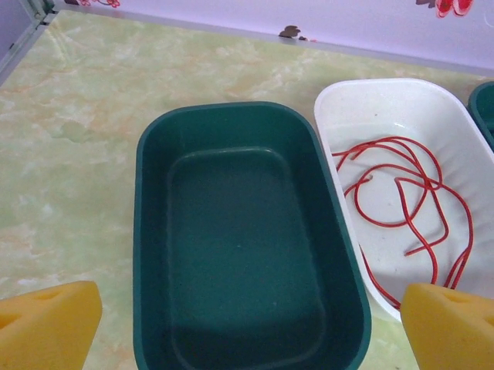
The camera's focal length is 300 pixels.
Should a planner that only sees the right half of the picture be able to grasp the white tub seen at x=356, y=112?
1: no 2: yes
2
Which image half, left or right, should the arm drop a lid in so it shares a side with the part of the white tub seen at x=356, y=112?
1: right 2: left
1
